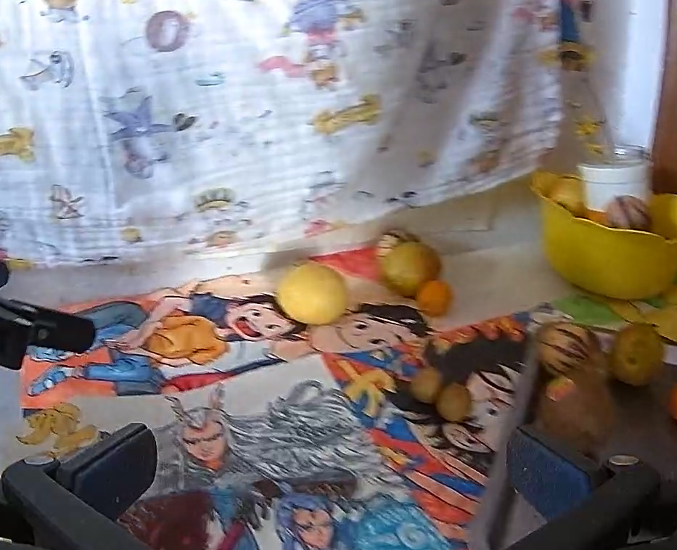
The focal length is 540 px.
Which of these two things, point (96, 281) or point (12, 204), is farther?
point (96, 281)

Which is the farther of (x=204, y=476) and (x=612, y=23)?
(x=612, y=23)

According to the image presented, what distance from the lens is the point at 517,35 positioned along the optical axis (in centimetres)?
52.6

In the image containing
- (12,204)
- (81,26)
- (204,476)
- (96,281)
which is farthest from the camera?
(96,281)

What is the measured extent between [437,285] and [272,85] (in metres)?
0.239

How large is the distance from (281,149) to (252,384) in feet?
0.652

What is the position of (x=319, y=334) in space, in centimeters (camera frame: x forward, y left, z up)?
(48.3, 1.7, -5.3)

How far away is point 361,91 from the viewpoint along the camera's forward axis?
464 millimetres

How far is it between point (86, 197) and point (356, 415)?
0.910ft

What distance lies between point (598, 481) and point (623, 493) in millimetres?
11

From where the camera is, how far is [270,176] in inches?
18.36

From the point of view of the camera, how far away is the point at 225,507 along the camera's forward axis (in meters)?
0.293

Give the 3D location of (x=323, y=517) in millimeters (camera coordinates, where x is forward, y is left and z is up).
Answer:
(294, 8, -141)

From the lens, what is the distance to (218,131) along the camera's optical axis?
16.79 inches

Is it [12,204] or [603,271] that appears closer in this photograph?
[12,204]

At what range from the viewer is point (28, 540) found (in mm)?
72

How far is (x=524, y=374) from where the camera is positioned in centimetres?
41.7

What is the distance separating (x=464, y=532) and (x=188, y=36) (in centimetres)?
40.3

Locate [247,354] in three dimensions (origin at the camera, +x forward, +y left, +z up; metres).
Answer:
(0.450, 0.076, -0.067)

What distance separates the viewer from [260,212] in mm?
484

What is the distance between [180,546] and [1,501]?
0.221m

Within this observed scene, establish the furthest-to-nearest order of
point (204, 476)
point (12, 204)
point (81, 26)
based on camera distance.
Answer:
point (12, 204), point (81, 26), point (204, 476)

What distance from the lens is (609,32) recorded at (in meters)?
0.605
